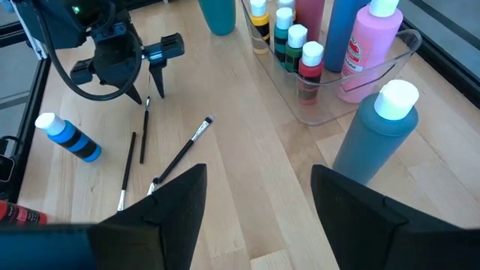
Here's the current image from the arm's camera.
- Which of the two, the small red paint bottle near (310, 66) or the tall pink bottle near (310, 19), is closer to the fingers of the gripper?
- The small red paint bottle is the closer one.
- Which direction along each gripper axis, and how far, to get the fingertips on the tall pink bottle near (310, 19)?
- Measured from the fingertips in the gripper's frame, the tall pink bottle near (310, 19) lies 11.2 cm right, 9.2 cm up and 36.3 cm forward.
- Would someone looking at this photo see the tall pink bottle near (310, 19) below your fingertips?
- No.
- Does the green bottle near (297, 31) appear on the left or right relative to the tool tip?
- Going by the photo, right.
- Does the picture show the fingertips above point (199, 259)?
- Yes.
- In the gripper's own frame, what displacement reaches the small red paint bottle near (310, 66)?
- You'd move 8.8 cm right, 2.4 cm up and 25.2 cm forward.
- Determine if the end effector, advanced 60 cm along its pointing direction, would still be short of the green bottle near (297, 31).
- No
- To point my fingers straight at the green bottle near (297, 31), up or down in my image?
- Up, in its own frame.
